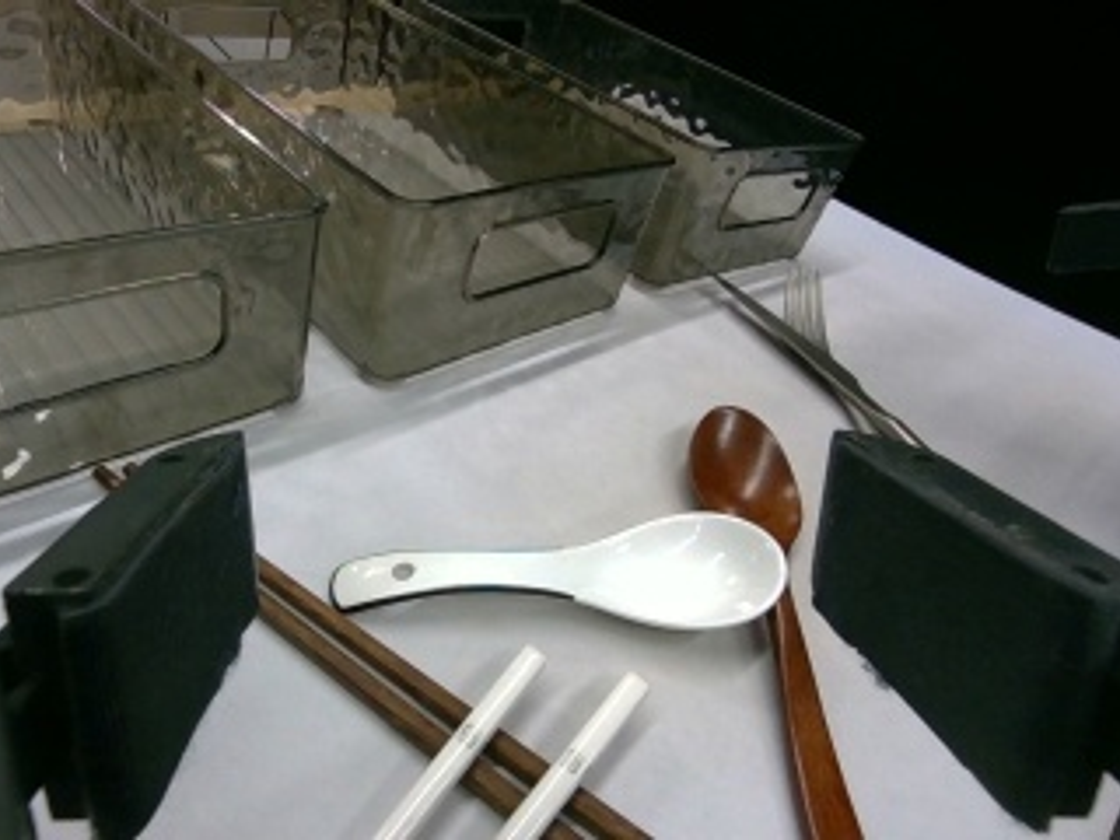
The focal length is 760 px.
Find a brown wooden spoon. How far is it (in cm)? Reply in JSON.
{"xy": [740, 474], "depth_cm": 26.8}
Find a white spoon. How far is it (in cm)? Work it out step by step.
Pixel: (684, 572)
Edges: (337, 570), (785, 570)
Span in pixels = 785 - 337 = 448 px
Actual span ≈ 13.6 cm
Distance from the camera = focal length * actual span / span in pixels = 760 * 13.6 / 448 = 23.1 cm
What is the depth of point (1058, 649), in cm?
6.5
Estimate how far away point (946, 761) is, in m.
0.22
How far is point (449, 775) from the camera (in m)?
0.18
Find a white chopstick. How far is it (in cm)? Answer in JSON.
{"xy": [463, 747], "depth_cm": 18.3}
